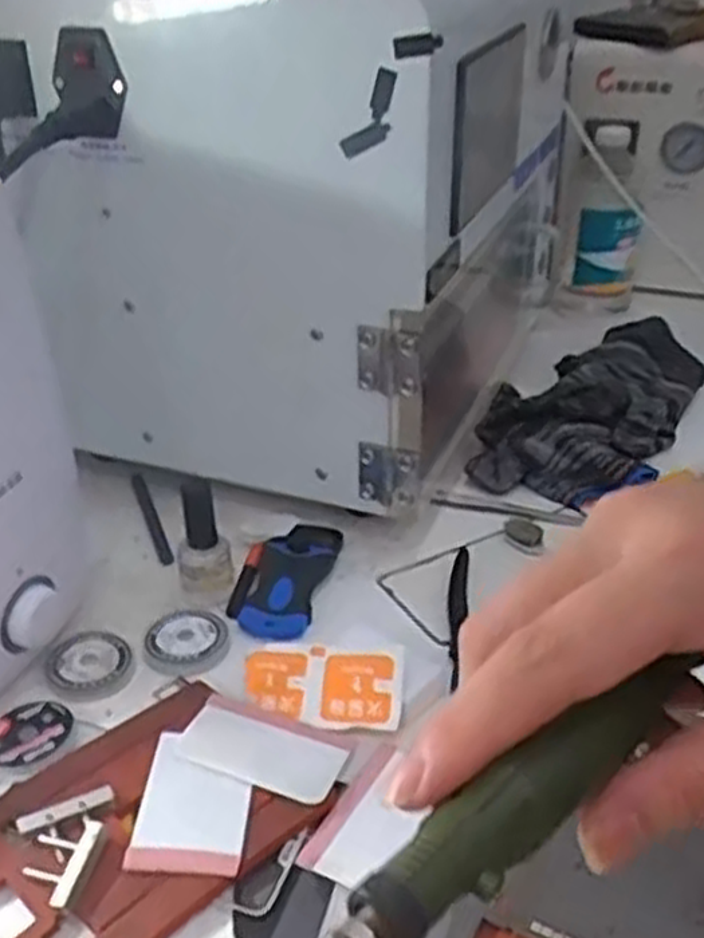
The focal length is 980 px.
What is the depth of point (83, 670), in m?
0.548
